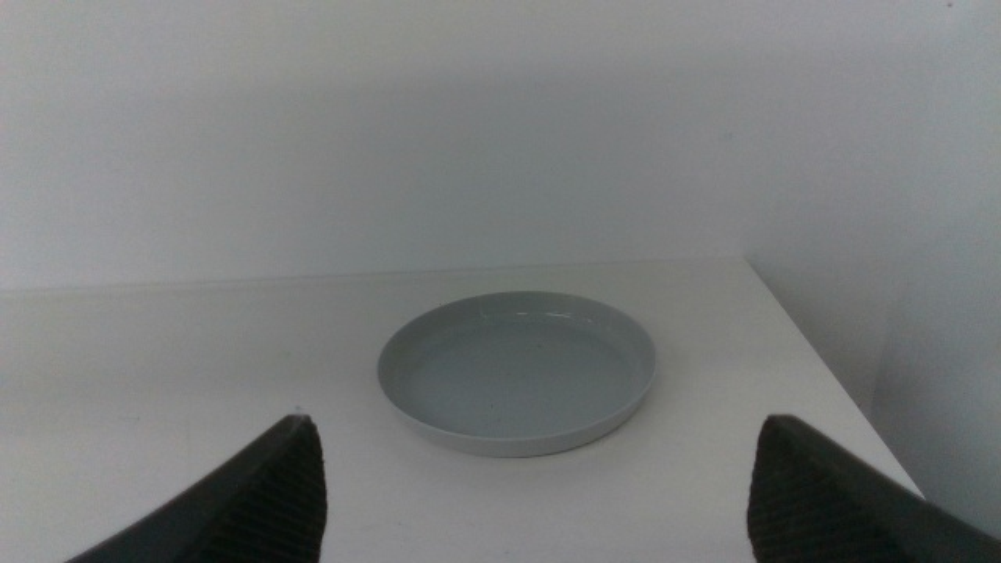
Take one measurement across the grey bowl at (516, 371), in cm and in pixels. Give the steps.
True size: about 18.3 cm
Edge pixels: (377, 374), (654, 374)
Size in the image = 654 - 377 = 277 px
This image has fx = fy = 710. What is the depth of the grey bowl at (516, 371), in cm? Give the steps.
Distance = focal length * true size / size in the image = 710 * 18.3 / 277 = 46.9 cm
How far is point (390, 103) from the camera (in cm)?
59.6
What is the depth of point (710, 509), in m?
0.373
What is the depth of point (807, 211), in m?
0.635
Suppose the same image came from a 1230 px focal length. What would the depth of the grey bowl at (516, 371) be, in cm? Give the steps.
Distance = focal length * true size / size in the image = 1230 * 18.3 / 277 = 81.3 cm
